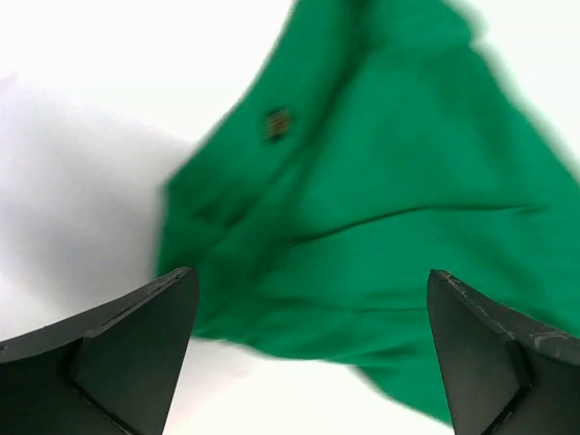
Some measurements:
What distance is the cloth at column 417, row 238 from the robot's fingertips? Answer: 129 mm from the fingertips.
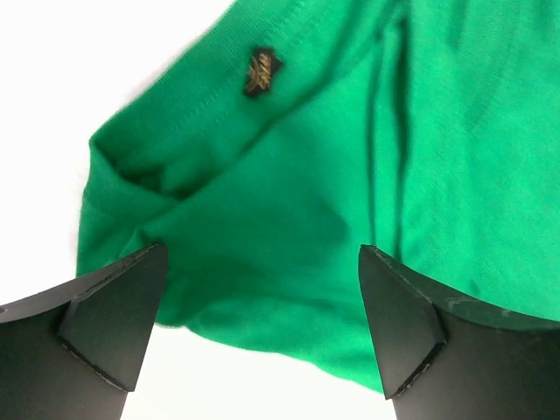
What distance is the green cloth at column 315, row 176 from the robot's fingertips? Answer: 41 mm from the fingertips.
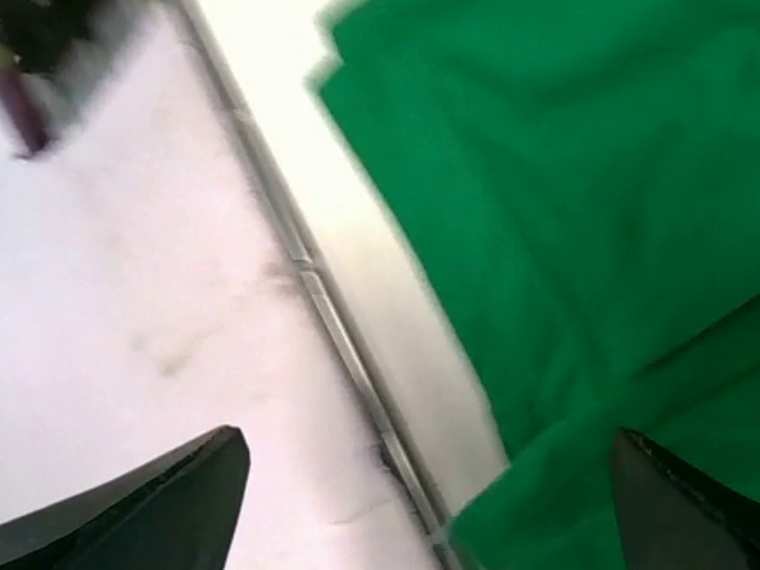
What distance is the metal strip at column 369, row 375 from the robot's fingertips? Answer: 70 mm from the fingertips.
